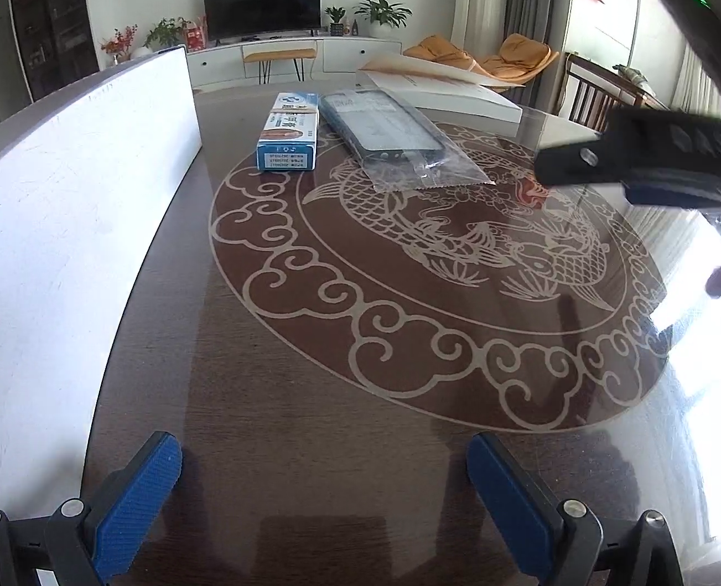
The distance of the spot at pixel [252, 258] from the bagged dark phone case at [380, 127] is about 0.18 meters.
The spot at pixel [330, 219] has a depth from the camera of 0.20 meters.
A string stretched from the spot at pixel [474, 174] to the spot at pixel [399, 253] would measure 0.12 meters.
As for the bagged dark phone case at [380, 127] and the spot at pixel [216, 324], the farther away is the bagged dark phone case at [380, 127].
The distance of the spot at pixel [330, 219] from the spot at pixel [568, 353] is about 0.15 meters.
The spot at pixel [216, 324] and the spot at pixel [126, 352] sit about 0.05 meters from each other.
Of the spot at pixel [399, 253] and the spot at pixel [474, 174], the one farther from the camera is the spot at pixel [474, 174].
